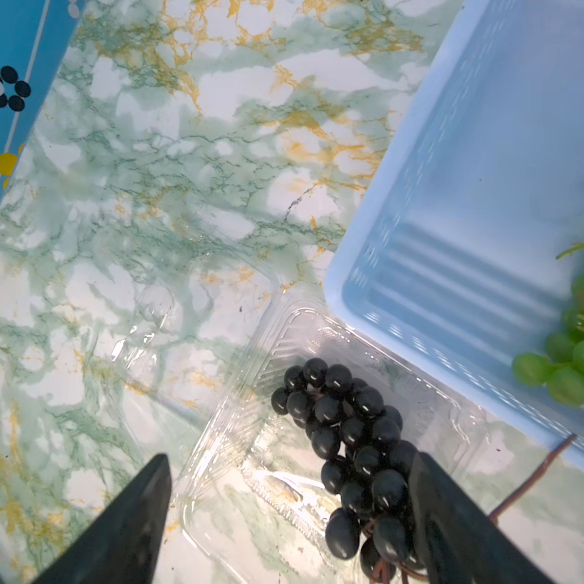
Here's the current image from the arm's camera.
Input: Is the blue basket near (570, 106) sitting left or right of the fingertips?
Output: right
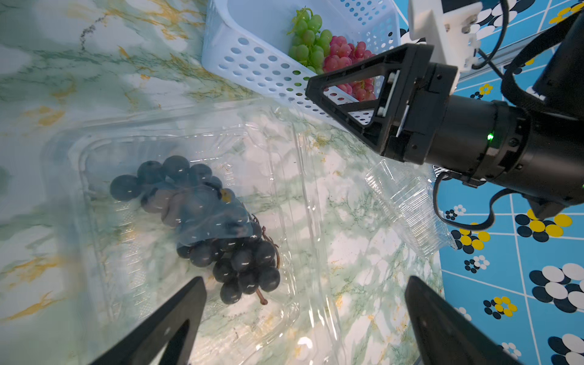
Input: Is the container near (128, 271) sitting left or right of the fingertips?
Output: left
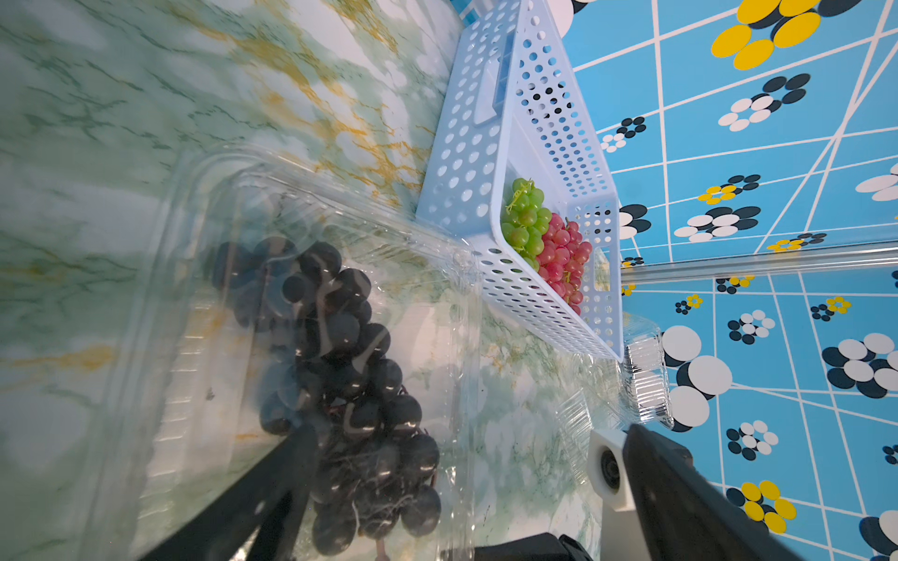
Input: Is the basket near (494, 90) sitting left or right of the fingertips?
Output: right
